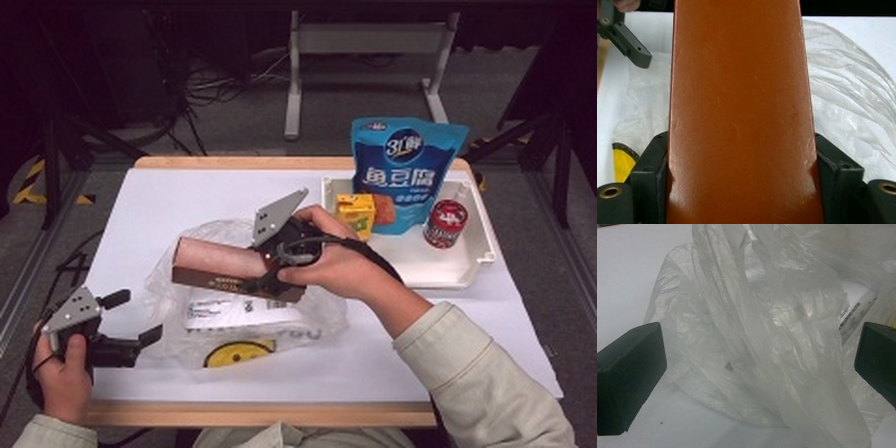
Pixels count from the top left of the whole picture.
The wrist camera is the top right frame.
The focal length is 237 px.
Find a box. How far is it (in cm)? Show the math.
Location: (739, 131)
Edges: (670, 130), (814, 130)
Span in the image = 814 - 670 = 144 px
Physical span ≈ 4.6 cm
Depth = focal length * physical span / span in the image = 237 * 4.6 / 144 = 7.6 cm
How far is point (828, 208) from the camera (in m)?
0.070
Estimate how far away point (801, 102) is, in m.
0.078
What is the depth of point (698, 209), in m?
0.069
